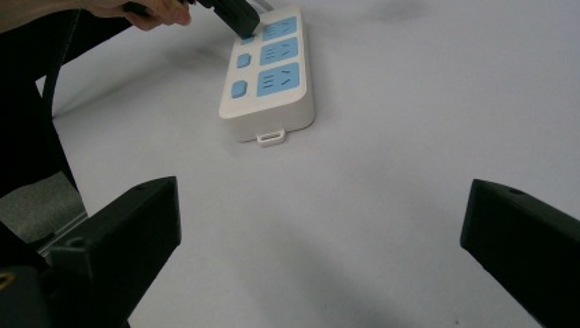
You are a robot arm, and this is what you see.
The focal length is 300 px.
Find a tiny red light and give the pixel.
I don't see the tiny red light anywhere in the frame.
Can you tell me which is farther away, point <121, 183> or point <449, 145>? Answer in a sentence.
Ranking point <121, 183> and point <449, 145> by depth, the farther comes out as point <121, 183>.
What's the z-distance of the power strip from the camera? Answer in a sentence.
The power strip has a depth from the camera of 9.2 inches.
